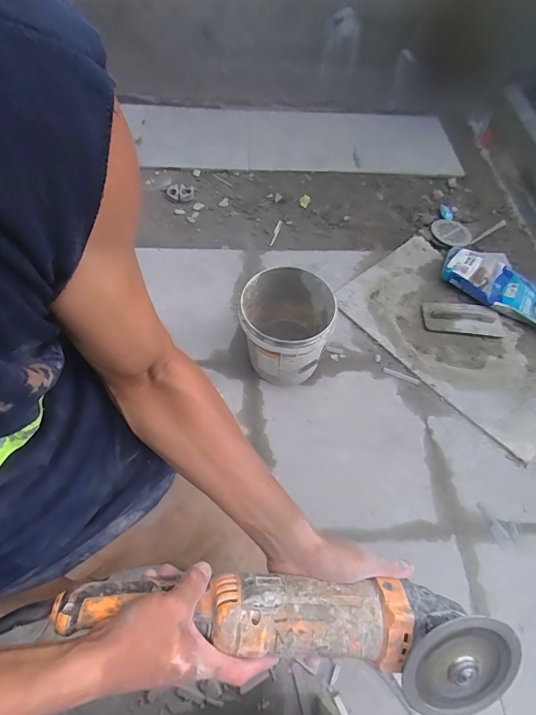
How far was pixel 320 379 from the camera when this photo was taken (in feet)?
4.576

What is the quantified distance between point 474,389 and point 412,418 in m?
0.247

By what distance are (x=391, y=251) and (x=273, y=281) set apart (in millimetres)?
676

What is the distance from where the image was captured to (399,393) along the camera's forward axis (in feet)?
4.474

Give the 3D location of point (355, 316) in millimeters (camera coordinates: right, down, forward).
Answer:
(334, -158, 1504)

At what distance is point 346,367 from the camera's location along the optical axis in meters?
1.421

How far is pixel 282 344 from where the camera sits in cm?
112.4

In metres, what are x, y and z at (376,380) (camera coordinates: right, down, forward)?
(0.384, 0.081, 1.384)

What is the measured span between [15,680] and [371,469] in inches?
44.12

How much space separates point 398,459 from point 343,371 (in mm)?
347

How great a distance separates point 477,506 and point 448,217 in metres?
1.230

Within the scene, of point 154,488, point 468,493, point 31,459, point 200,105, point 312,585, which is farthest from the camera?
point 200,105

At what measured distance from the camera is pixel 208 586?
1.169 feet

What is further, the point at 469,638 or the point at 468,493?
the point at 468,493

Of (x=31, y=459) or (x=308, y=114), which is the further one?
(x=308, y=114)

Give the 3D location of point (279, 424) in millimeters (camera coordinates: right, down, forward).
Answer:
(38, 229, 1346)

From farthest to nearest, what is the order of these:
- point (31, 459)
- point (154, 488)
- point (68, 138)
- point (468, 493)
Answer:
point (468, 493) > point (154, 488) > point (31, 459) > point (68, 138)

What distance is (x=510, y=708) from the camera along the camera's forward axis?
0.877m

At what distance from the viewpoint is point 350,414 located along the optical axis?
1.325m

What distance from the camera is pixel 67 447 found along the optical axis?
1.154ft

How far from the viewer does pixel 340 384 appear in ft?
4.500

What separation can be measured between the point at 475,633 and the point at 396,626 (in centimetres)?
6.3

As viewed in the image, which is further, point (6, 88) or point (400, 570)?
point (400, 570)
